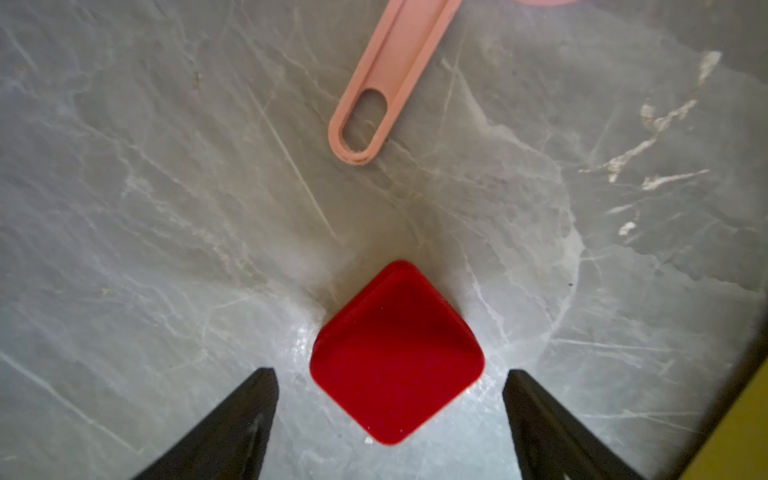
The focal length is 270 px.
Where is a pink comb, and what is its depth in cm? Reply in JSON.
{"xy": [387, 83], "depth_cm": 10.4}
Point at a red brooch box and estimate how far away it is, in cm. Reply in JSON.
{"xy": [397, 357], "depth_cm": 10.8}
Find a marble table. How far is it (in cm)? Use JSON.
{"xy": [125, 207], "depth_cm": 11.2}
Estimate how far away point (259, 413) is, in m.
0.090
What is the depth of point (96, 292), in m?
0.119
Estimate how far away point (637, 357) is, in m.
0.137
